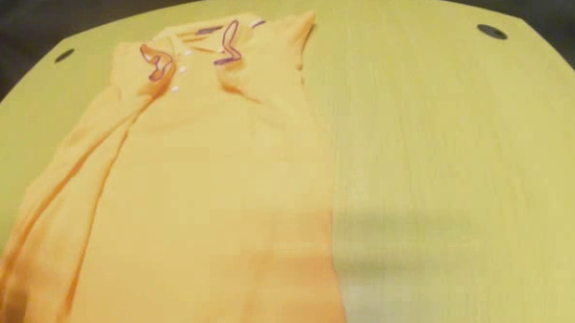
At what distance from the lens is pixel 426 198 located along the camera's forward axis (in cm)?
21.3

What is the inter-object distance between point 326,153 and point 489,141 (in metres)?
0.156

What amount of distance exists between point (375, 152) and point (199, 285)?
0.586 feet

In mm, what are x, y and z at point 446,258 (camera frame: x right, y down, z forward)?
(110, 71, 181)

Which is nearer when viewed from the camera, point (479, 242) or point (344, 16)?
point (479, 242)

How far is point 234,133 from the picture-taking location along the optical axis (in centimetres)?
27.7

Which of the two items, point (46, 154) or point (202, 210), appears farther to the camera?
point (46, 154)

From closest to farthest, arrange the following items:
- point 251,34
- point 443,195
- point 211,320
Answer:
point 211,320, point 443,195, point 251,34

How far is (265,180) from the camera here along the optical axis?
0.779ft

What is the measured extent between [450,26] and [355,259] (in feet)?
1.474

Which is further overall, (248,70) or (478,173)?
(248,70)

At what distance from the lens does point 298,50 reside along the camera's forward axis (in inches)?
14.05

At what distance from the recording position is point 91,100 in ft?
1.182

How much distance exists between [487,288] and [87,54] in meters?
0.735

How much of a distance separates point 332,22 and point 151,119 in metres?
0.304

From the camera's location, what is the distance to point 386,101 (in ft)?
0.946

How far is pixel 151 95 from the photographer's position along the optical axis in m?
0.334

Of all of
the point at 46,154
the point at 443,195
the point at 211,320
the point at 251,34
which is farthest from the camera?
the point at 251,34

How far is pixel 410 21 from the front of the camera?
0.416 m

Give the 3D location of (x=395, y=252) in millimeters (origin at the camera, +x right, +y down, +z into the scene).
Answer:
(73, 67, 189)

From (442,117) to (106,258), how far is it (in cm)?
32.7

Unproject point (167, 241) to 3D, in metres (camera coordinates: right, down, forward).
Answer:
(-0.090, 0.065, 0.210)

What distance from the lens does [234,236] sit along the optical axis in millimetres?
209
